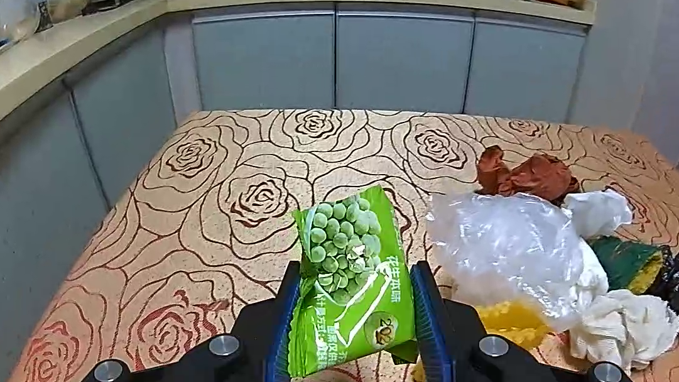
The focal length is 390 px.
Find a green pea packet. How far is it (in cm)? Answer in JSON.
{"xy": [356, 301], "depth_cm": 10.5}
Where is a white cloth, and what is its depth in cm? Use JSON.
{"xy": [600, 211], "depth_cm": 22.9}
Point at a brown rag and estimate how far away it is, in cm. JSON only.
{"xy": [544, 177], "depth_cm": 27.1}
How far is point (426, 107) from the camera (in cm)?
103.7
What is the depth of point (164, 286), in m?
0.237
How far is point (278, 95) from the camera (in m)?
0.978
